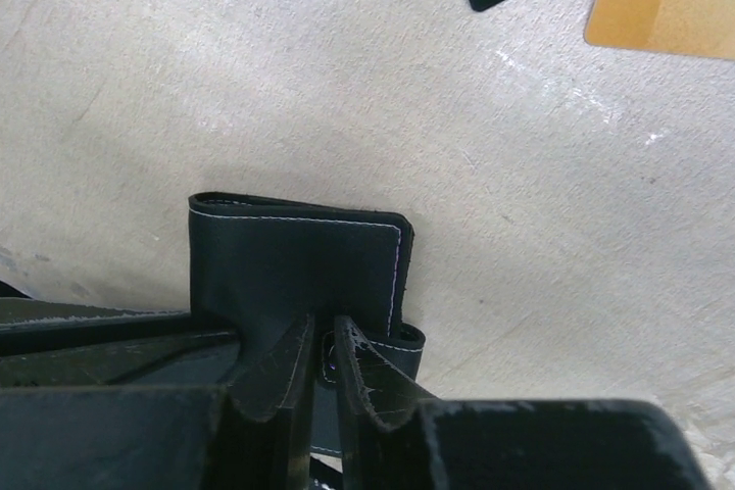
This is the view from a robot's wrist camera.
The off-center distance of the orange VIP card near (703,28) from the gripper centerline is 98 mm right.
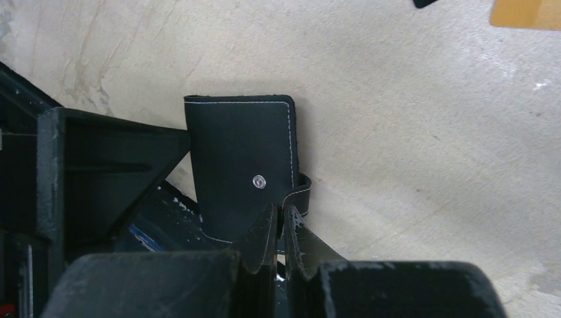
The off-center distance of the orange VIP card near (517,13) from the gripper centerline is 98 mm right.
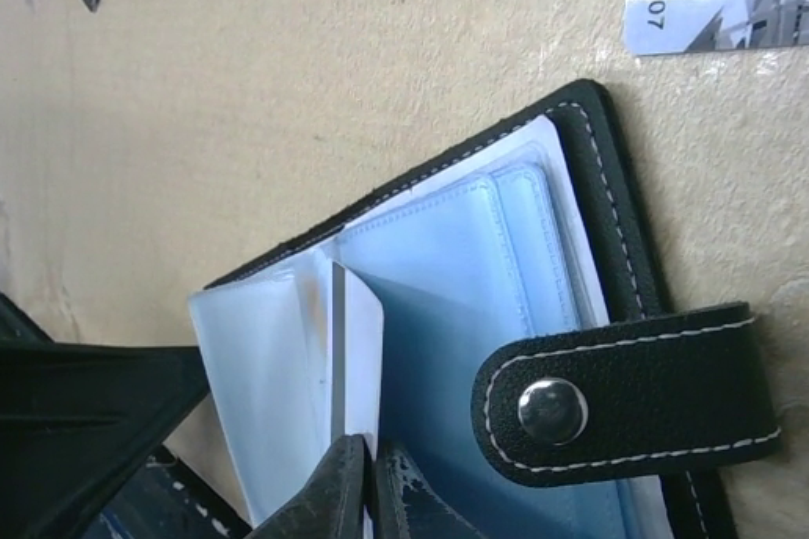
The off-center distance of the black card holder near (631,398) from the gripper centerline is 39 mm right.
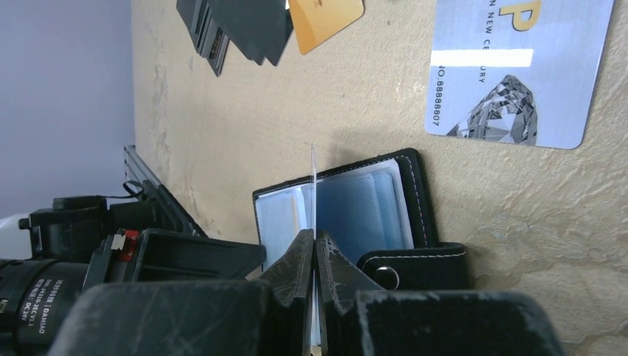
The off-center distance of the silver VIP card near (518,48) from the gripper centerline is 67 mm right.
